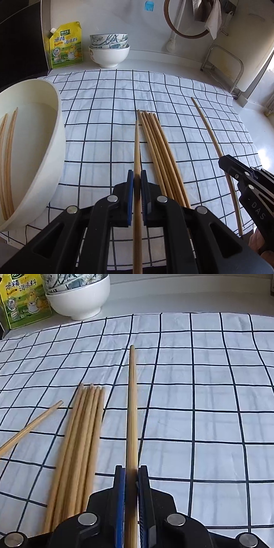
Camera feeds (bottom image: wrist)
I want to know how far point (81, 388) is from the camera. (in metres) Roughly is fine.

0.27 m

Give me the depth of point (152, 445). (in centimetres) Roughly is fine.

21 cm

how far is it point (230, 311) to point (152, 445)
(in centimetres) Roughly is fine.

32 cm

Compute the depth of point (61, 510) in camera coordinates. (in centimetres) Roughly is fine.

17 cm

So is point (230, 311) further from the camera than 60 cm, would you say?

No

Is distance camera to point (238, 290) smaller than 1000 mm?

Yes

